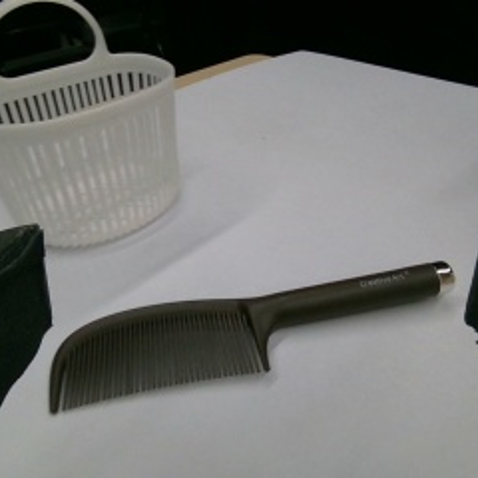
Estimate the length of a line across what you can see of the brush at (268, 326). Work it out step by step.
Physical span ≈ 21.3 cm
Opposite edges: (52, 369), (445, 291)
Span in the image = √((445 − 52)² + (369 − 291)²) = 401 px
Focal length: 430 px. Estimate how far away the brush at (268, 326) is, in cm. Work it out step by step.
Distance from the camera = focal length × physical span / span in the image = 430 × 21.3 / 401 = 22.8 cm
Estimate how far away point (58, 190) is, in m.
0.260
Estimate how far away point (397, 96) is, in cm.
50.4
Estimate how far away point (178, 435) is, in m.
0.190
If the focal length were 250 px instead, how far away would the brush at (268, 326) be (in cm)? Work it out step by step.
Distance from the camera = focal length × physical span / span in the image = 250 × 21.3 / 401 = 13.3 cm
